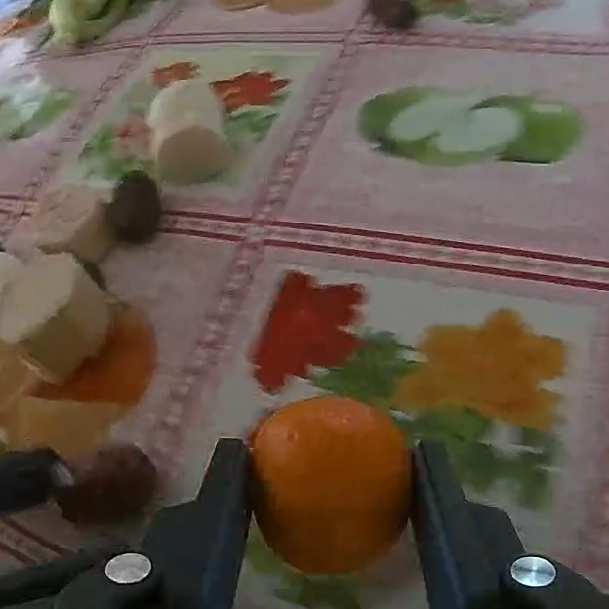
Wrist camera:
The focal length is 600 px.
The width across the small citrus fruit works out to 2.9 cm.
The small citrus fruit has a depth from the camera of 10.0 cm.
